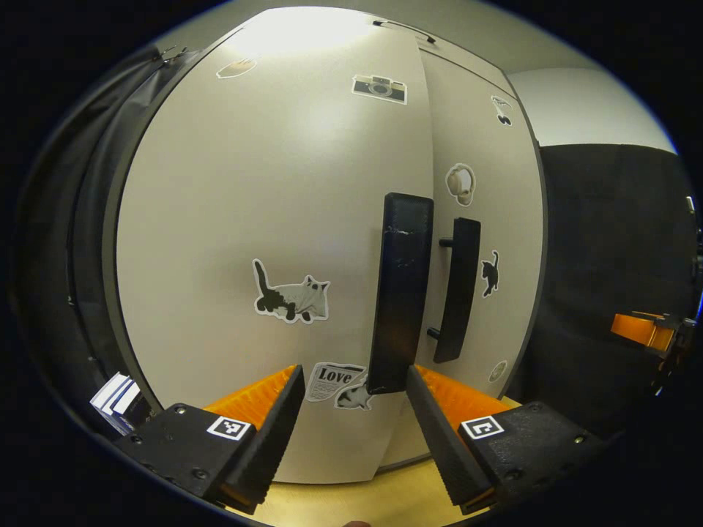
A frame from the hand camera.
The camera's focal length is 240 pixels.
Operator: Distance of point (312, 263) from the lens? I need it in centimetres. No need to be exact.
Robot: Measured from the camera, point (312, 263) is 15 centimetres away.
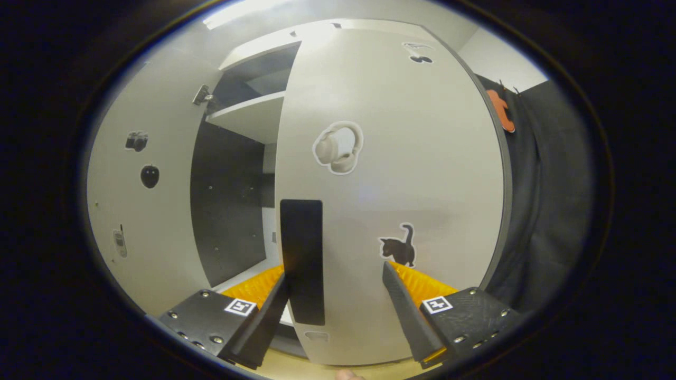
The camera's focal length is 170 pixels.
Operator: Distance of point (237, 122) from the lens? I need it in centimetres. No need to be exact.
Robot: Measured from the camera, point (237, 122) is 28 centimetres away.
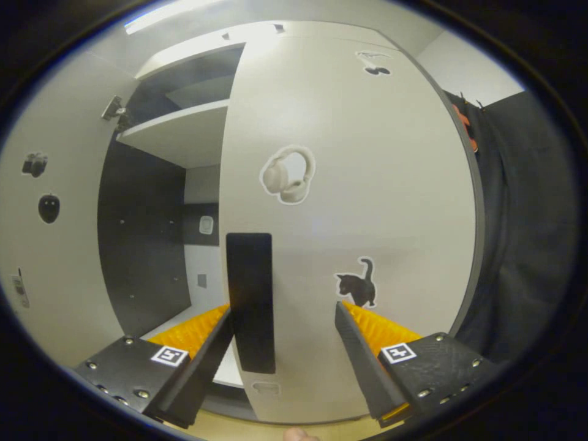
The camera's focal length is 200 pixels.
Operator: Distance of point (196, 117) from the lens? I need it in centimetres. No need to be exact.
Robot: Measured from the camera, point (196, 117) is 21 centimetres away.
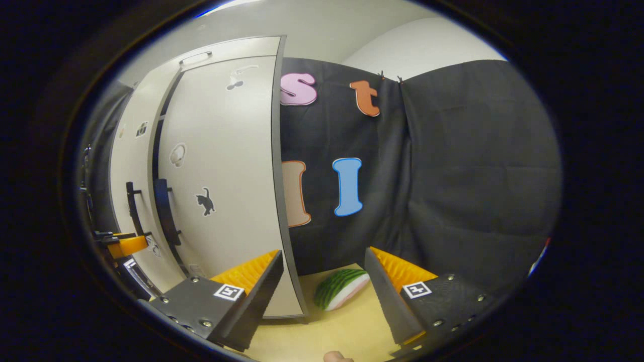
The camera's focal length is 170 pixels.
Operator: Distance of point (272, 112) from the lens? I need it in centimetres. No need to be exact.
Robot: Measured from the camera, point (272, 112) is 26 centimetres away.
